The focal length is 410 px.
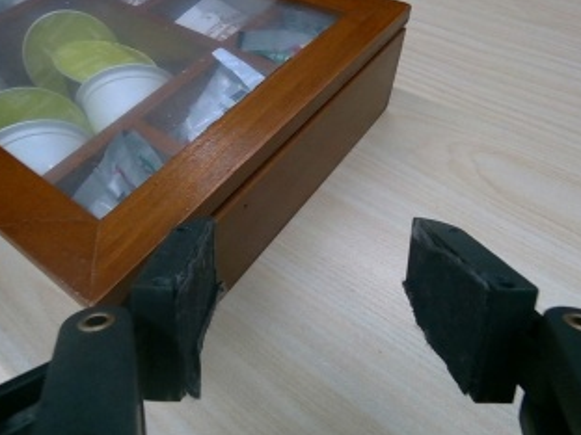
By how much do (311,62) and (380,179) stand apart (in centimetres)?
7.5

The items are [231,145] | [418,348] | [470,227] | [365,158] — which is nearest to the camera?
[231,145]

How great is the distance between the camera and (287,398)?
15.5 cm

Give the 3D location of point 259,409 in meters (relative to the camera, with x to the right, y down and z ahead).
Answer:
(-0.012, 0.073, 0.152)

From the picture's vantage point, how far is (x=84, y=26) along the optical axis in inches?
8.46

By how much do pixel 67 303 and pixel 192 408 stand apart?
0.074 m

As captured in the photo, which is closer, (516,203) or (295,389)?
(295,389)

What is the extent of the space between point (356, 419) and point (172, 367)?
0.104 m

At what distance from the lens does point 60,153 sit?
15.6 centimetres

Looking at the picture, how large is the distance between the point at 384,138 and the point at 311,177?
64mm

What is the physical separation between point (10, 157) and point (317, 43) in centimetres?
13.3

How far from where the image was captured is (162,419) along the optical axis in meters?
0.150

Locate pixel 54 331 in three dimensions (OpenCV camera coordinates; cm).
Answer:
(-10.0, 4.9, 16.8)

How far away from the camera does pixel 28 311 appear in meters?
0.174

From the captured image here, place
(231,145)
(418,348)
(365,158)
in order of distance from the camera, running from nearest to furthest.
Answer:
1. (231,145)
2. (418,348)
3. (365,158)

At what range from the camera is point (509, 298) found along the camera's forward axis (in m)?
0.069

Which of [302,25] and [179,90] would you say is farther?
[302,25]

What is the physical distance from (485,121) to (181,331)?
0.763ft

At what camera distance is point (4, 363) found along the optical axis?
161mm

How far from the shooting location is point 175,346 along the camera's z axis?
2.76 inches

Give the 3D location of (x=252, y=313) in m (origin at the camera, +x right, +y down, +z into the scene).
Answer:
(-0.017, 0.041, 0.174)

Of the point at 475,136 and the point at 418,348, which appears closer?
the point at 418,348

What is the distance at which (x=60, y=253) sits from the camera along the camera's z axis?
119 mm
